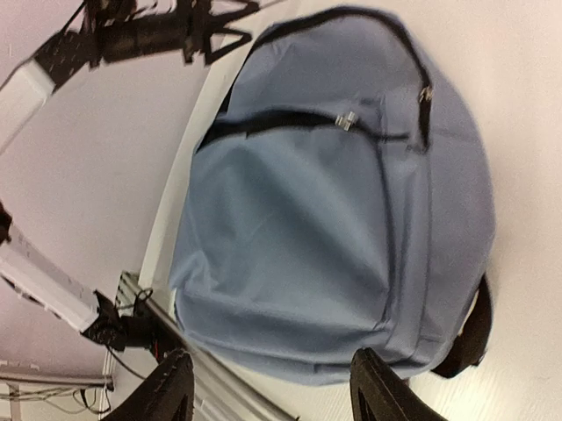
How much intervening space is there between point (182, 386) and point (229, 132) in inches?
9.46

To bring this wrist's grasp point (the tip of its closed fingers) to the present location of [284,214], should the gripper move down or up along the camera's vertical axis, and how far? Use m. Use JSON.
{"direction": "up", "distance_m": 0.049}

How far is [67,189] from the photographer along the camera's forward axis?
1.735 ft

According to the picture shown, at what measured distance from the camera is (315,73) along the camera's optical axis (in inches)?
12.82

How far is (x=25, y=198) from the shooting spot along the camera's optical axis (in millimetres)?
467

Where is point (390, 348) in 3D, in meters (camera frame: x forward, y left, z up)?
(0.183, -0.079, -0.094)

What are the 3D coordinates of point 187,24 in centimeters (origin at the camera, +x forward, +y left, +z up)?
(29.4, 10.1, 21.6)

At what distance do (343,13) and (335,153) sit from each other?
0.700 feet

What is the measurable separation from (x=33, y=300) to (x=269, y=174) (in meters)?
0.407

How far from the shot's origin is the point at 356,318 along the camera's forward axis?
18.4 centimetres

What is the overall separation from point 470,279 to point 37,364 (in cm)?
83.5

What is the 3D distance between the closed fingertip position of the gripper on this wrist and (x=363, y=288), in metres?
0.110

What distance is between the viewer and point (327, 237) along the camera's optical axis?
0.213 meters

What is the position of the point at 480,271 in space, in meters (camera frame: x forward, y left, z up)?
(0.186, -0.152, -0.045)

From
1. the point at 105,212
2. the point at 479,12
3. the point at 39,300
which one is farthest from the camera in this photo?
the point at 105,212

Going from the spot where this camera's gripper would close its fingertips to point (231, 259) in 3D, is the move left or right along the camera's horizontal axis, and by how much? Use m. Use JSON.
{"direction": "left", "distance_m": 0.039}

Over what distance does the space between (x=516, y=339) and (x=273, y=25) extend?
0.462 m

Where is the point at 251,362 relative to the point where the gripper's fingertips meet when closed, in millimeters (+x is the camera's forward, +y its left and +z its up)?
(150, 23, -82)

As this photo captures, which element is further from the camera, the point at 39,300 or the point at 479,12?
the point at 39,300

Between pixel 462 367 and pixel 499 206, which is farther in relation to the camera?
pixel 499 206

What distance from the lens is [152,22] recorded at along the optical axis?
0.962ft

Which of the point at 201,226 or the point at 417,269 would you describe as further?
the point at 201,226

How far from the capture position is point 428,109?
21.6cm

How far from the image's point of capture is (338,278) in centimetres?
19.7

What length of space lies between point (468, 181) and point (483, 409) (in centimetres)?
20.2

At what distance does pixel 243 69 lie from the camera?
16.06 inches

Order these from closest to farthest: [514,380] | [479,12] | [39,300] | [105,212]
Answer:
1. [514,380]
2. [479,12]
3. [39,300]
4. [105,212]
